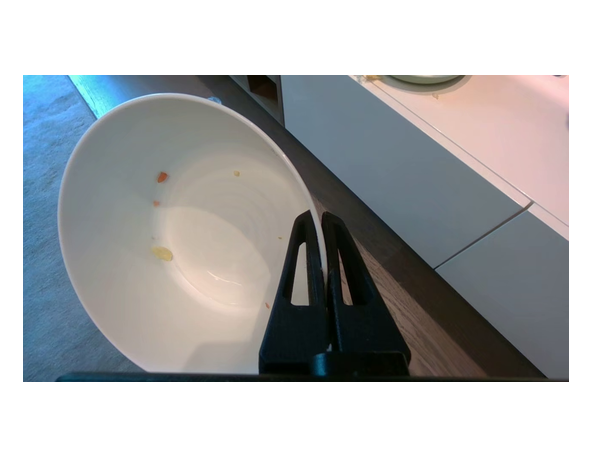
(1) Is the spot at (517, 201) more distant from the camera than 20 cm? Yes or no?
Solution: Yes
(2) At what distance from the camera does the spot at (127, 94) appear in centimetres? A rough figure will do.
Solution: 109 cm
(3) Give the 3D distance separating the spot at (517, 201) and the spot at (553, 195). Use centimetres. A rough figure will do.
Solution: 5 cm
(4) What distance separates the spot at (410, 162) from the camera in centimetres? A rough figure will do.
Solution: 49 cm
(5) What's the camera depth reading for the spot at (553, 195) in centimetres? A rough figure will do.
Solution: 38 cm
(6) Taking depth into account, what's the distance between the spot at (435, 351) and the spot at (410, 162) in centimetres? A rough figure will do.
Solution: 47 cm
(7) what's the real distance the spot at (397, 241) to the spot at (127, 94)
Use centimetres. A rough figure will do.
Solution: 116 cm
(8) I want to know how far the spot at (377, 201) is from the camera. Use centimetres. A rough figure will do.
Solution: 66 cm
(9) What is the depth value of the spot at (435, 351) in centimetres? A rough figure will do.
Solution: 66 cm
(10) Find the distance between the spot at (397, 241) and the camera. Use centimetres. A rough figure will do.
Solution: 78 cm
